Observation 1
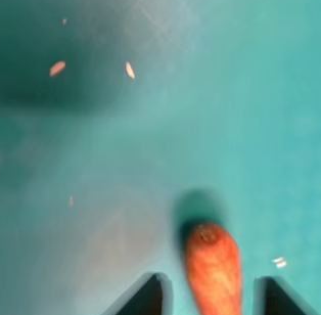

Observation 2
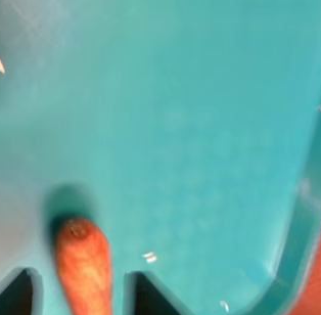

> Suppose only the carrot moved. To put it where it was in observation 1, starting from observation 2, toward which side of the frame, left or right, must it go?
right
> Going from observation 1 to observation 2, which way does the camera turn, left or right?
right
